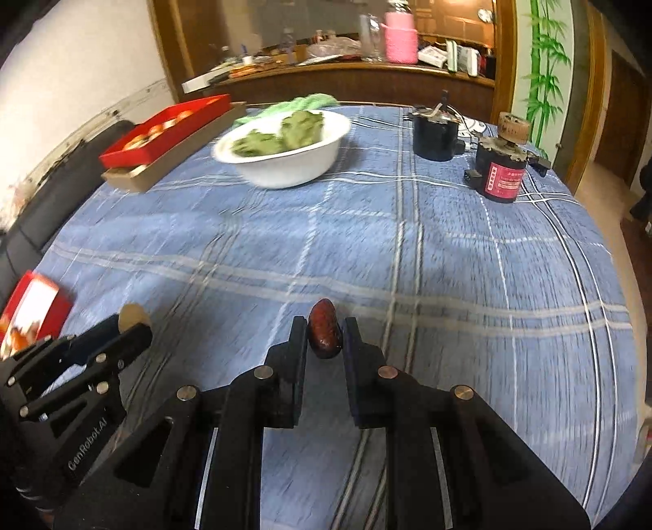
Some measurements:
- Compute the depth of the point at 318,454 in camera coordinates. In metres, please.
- 0.099m
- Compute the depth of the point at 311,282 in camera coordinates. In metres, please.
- 0.171m
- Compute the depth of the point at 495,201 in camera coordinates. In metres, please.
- 0.204m
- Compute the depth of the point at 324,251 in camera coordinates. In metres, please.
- 0.187m
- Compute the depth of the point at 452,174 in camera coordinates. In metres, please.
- 0.242m
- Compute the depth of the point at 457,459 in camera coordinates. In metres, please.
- 0.045m
